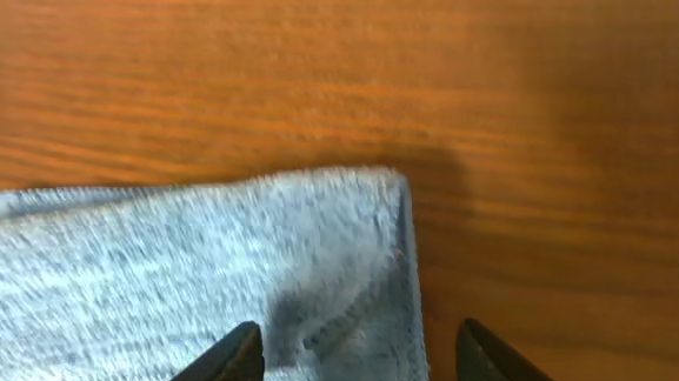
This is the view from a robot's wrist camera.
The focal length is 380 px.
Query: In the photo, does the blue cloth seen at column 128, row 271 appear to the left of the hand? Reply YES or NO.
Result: YES
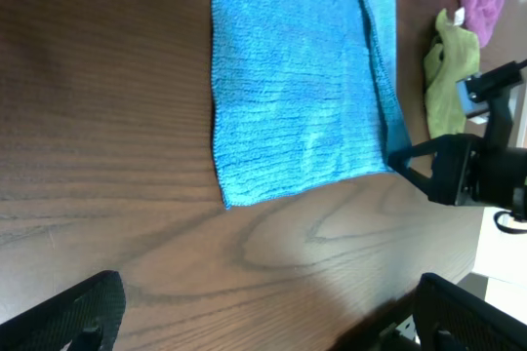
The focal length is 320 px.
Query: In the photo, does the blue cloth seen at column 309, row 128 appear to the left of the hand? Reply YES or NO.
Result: NO
